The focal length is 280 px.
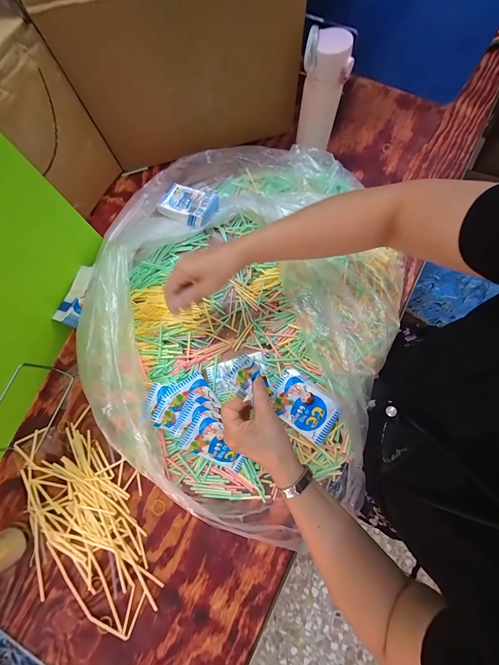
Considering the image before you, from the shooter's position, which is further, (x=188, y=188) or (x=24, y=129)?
(x=188, y=188)

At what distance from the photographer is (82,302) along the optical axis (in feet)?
1.570

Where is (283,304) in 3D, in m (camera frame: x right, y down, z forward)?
(0.059, -0.049, 0.493)

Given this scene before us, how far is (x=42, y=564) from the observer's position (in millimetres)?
436

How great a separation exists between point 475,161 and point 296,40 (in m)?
0.605

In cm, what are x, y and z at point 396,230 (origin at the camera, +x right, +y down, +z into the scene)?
(17.7, -12.4, 33.7)

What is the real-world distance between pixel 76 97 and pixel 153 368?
467 millimetres

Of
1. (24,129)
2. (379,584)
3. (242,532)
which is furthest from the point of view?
(24,129)

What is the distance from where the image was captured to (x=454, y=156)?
58.5 cm

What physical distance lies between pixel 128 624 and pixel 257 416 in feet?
1.301

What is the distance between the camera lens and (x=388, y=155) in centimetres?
59.8

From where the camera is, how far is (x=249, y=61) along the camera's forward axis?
47.3 centimetres

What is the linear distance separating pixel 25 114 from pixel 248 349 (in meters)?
0.485

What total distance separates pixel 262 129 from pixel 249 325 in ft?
1.458

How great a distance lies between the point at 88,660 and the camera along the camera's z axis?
0.413m

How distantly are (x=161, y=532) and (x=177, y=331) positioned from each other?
1.079 ft

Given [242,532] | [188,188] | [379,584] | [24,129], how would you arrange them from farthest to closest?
[188,188], [24,129], [242,532], [379,584]

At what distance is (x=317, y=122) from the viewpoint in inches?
21.27

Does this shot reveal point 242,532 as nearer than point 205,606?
Yes

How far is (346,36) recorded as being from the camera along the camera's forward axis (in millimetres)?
439

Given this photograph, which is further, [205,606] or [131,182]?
[131,182]

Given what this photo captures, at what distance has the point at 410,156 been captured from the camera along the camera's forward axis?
1.936ft

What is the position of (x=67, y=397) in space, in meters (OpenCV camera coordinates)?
(-0.327, 0.117, 0.502)
